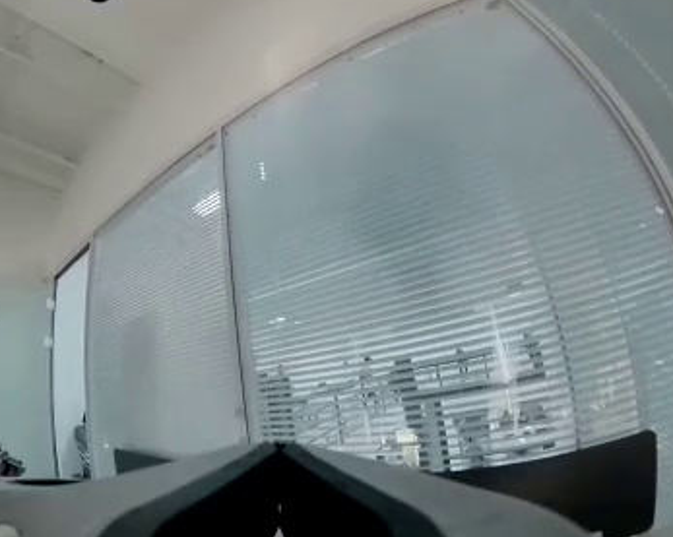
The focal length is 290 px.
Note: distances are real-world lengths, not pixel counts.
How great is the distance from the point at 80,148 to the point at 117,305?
70.86 inches

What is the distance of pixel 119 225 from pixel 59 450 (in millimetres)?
1685

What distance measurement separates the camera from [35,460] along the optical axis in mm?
1138

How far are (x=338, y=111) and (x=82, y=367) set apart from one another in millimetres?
1829

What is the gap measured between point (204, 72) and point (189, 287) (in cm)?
119.7

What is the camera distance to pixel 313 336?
29.94 inches

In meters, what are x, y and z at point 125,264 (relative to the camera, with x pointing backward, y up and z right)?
(-1.217, 0.036, -1.036)

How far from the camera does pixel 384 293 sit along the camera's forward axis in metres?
0.717

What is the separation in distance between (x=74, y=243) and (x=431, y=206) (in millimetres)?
2191

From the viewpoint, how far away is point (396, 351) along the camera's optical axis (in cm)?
67.0

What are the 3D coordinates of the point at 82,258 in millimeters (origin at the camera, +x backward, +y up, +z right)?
(-1527, 100, -1691)

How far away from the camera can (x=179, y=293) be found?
1.006 metres

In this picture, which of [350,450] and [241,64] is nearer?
[350,450]

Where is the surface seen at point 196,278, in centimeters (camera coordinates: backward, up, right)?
(-98.7, -3.0, -50.6)

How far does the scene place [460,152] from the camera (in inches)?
28.55

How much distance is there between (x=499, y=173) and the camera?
67.6cm

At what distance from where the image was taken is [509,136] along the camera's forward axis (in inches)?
26.95

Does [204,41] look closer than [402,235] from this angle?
No

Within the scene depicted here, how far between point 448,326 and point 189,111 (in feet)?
4.898

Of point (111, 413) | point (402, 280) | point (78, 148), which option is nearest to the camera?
point (402, 280)

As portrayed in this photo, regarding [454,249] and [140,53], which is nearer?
[454,249]

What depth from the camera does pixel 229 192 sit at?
3.359ft

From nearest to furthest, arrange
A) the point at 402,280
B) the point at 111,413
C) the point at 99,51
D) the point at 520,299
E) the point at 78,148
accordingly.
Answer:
the point at 520,299 → the point at 402,280 → the point at 111,413 → the point at 99,51 → the point at 78,148
